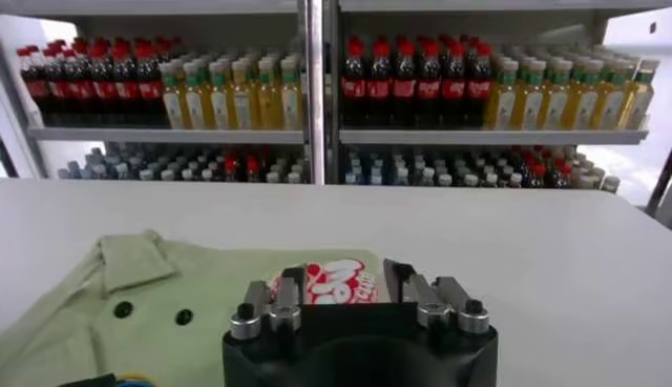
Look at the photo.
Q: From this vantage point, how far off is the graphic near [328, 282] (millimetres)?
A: Approximately 327 mm.
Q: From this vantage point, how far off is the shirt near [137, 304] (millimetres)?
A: Approximately 310 mm.
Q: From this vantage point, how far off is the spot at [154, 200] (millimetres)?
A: Approximately 494 mm.
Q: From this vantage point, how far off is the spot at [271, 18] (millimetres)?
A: Approximately 1217 mm.
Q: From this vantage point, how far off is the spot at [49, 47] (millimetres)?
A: Approximately 1039 mm.
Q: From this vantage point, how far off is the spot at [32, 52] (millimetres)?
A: Approximately 1040 mm.
